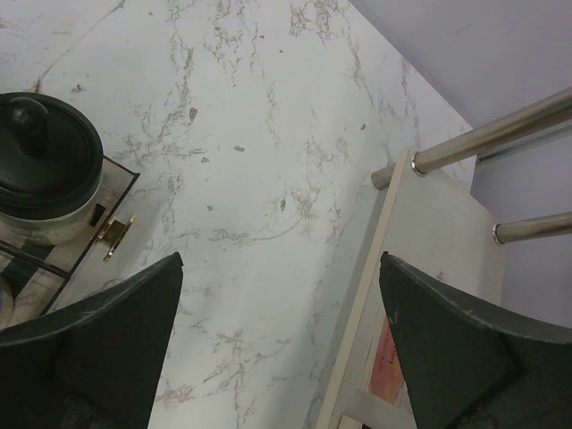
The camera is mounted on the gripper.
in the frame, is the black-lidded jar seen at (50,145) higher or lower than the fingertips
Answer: Higher
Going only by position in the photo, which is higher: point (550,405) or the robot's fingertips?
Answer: The robot's fingertips
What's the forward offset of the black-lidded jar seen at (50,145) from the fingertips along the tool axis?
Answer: 0.059 m
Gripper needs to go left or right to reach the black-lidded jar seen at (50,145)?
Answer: Left
